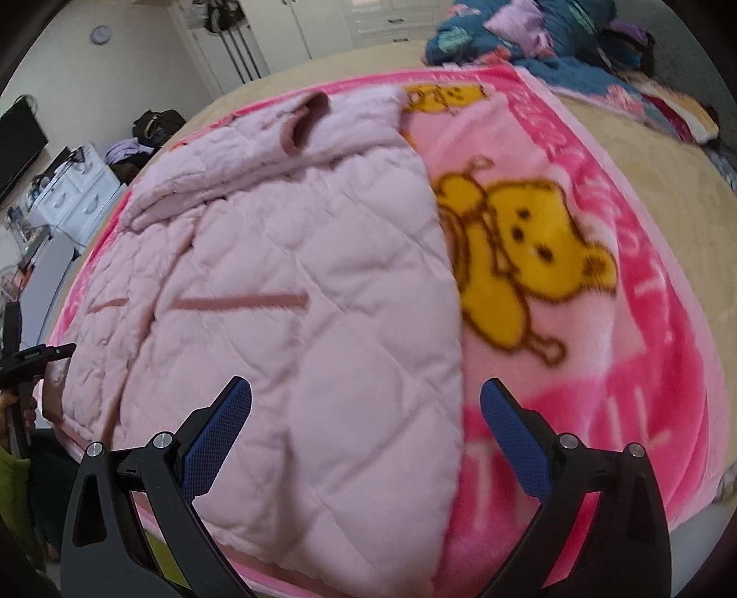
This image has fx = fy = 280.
- Where in the image do you see the pink bear-print blanket, and how far from the camera (in centimeters)?
- (575, 299), 16 centimeters
- Where in the image do you see the pale pink quilted coat, and how far from the camera (in centimeters)?
- (286, 275), 21 centimeters
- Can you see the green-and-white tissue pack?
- no
- What distance separates the point at (321, 358) from the camera?
- Close to 16 centimeters.
